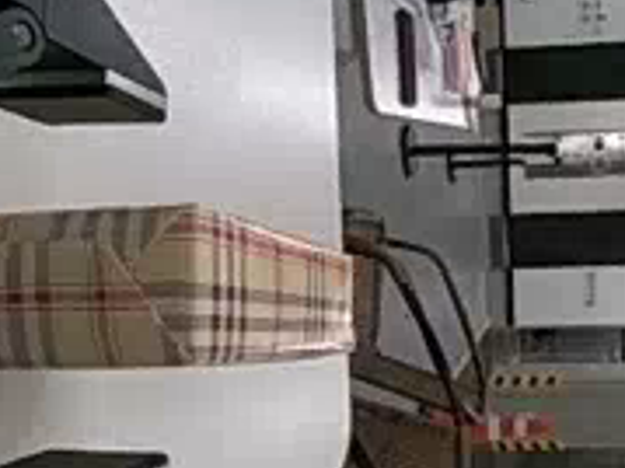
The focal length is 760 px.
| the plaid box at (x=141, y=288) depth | 14 centimetres |
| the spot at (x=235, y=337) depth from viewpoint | 16 centimetres |
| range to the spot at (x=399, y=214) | 494 centimetres |
